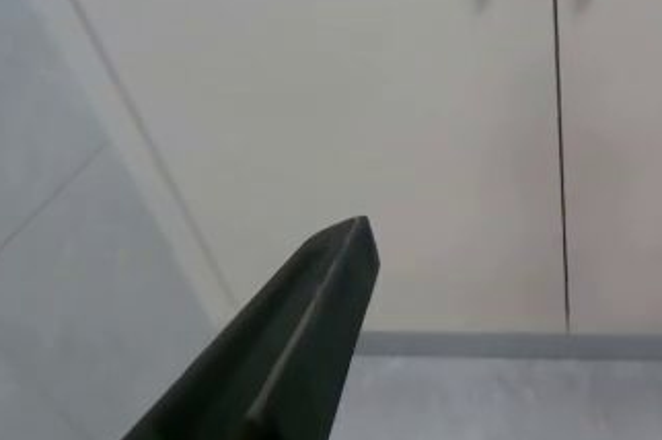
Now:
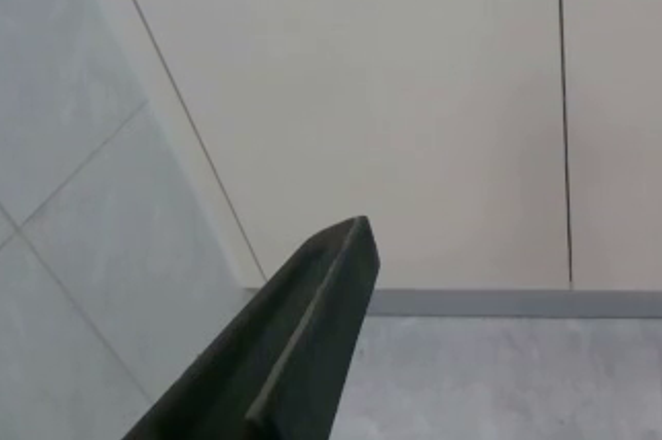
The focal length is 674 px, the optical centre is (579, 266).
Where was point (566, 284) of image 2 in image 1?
[562, 327]
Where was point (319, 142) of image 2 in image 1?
[296, 184]
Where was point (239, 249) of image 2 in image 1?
[214, 292]
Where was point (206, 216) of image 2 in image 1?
[177, 259]
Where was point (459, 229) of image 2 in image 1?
[448, 272]
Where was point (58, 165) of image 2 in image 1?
[3, 219]
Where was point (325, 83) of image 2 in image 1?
[301, 122]
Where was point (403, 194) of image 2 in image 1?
[388, 237]
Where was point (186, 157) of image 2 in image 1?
[153, 198]
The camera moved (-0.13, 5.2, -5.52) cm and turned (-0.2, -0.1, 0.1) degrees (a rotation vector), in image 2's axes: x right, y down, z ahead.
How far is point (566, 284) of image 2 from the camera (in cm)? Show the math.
In image 1: (562, 327)
Lens distortion: small
Corrected for the turn = (562, 327) rotated by (0.2, 0.1, -0.1) degrees = (563, 325)
Shift in y = 325 - 284 = 41 px
Pixels from centre = 325 - 266 = 59 px
Depth = (focal length * move down - pixels from centre * move ahead) / shift = (674 * 5.2 - 59 * (-5.52)) / 41 = (3504.8 - (-325.68)) / 41 = 3830.48 / 41 = 93.4 cm
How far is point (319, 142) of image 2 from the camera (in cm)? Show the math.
In image 1: (296, 184)
Lens distortion: small
Corrected for the turn = (296, 184) rotated by (0.2, 0.1, -0.1) degrees = (297, 182)
Shift in y = 182 - 142 = 40 px
Pixels from centre = 182 - 266 = -84 px
Depth = (focal length * move down - pixels from centre * move ahead) / shift = (674 * 5.2 - (-84) * (-5.52)) / 40 = (3504.8 - 463.68) / 40 = 3041.12 / 40 = 76.0 cm
